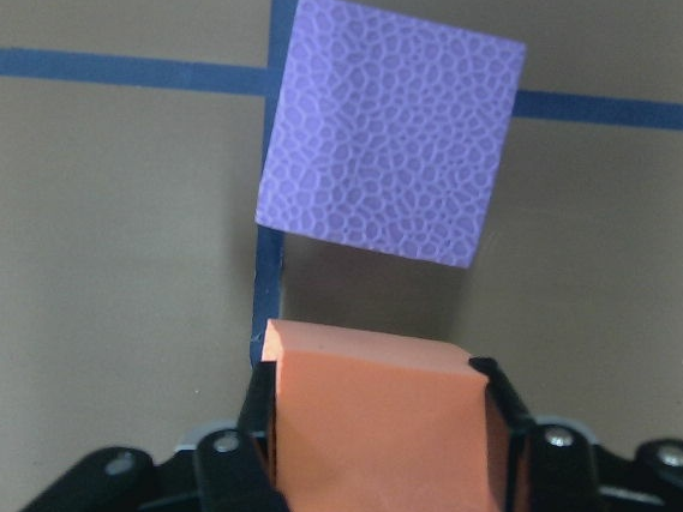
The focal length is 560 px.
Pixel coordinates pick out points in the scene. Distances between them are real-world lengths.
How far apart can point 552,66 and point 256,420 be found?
0.163 metres

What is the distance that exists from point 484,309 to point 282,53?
12.1 cm

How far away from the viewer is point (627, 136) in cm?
20.9

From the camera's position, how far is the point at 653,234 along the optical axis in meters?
0.217

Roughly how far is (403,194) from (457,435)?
61 mm

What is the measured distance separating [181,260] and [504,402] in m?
0.129

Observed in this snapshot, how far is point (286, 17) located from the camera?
0.640 ft

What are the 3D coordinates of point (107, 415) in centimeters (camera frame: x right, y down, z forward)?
(-9.1, 6.2, 21.6)

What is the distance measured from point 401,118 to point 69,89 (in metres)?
0.125

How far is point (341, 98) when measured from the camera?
0.140m

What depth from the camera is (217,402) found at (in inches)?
8.58

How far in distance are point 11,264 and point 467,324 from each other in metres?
0.172

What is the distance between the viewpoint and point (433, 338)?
219 millimetres

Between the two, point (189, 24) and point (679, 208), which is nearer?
point (189, 24)

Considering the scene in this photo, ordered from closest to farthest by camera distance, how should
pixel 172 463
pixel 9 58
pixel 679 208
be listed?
pixel 172 463 < pixel 9 58 < pixel 679 208

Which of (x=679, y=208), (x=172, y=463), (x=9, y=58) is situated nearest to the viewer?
(x=172, y=463)

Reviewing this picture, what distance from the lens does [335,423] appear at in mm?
130

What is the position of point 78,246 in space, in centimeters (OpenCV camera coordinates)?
(-9.6, -0.4, 20.5)

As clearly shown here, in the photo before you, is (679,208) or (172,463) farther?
(679,208)

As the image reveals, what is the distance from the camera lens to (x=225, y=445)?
10.9cm

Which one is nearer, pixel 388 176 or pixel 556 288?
pixel 388 176

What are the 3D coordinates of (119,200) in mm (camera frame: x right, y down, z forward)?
(-80, -20, 203)

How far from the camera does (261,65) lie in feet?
0.648
